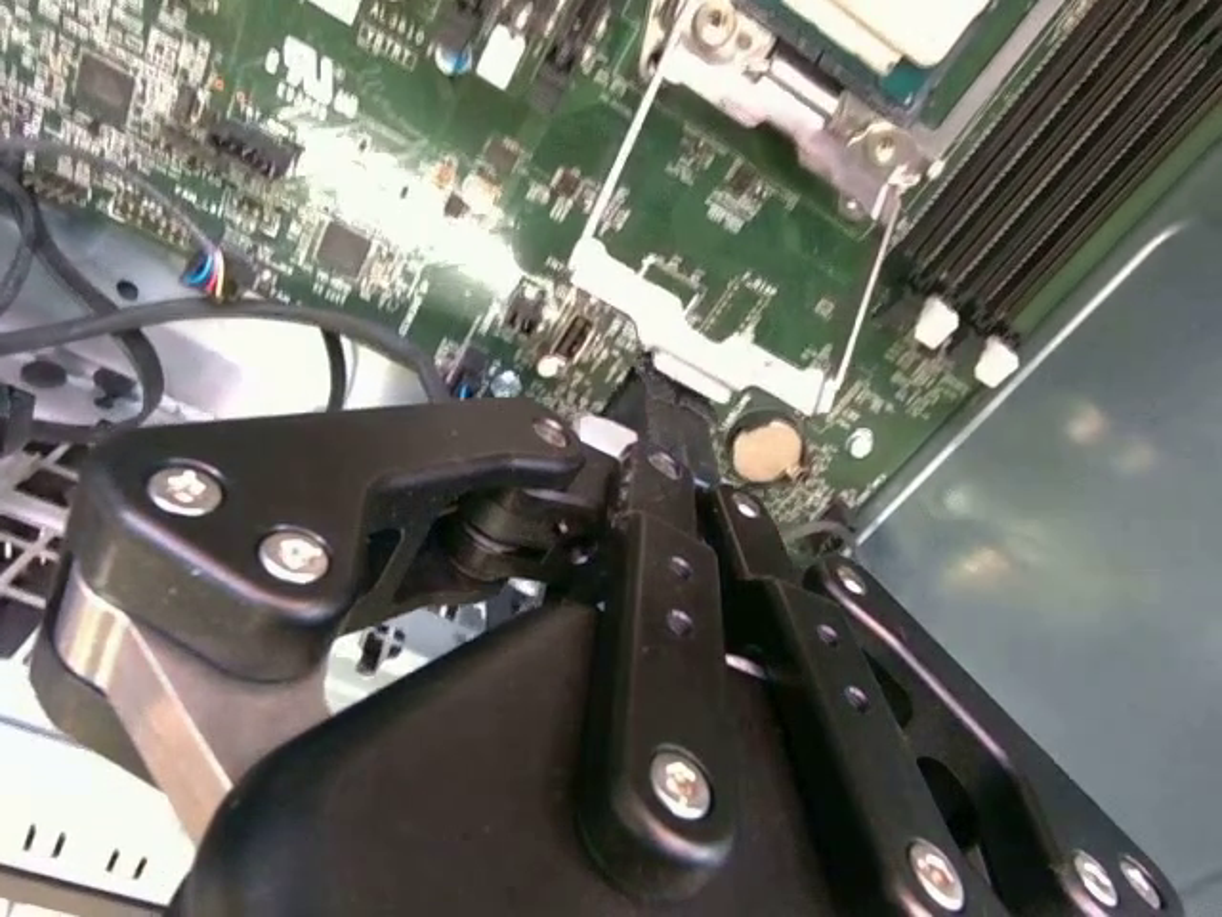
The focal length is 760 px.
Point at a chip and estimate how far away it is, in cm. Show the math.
Location: (104, 86)
Endpoints: (94, 117), (112, 64)
Size in the image = sqrt((112 - 94)^2 + (117 - 64)^2) = 56 px
Real size: about 1.2 cm
Distance from the camera = focal length * real size / size in the image = 760 * 1.2 / 56 = 16.3 cm
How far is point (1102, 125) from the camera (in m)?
0.17
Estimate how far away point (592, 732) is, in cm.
6.8
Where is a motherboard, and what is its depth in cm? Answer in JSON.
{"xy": [409, 163], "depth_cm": 17.4}
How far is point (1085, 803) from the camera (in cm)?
9.2
